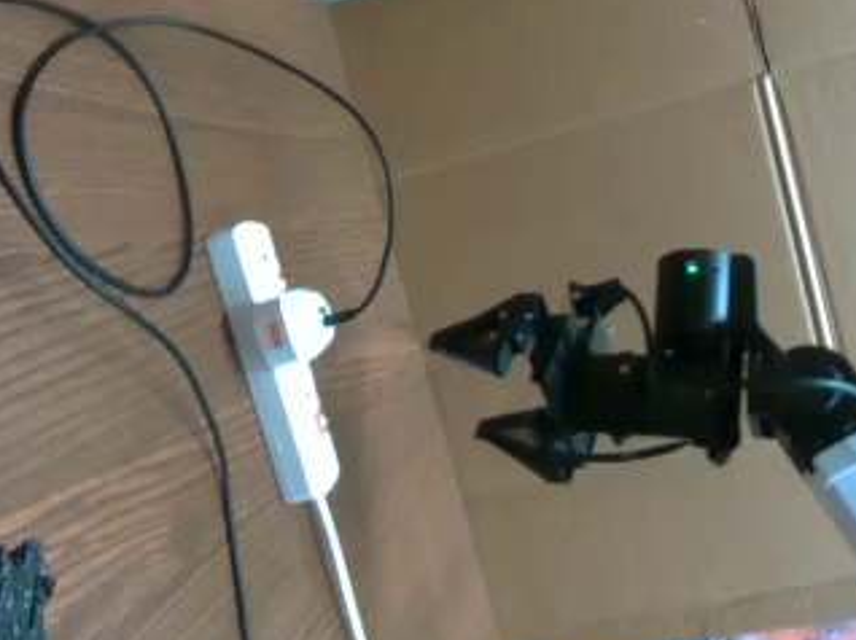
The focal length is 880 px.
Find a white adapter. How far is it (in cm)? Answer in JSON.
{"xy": [281, 313], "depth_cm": 59.7}
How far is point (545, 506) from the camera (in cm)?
102.6
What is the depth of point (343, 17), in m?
1.007
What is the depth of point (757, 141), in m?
0.935
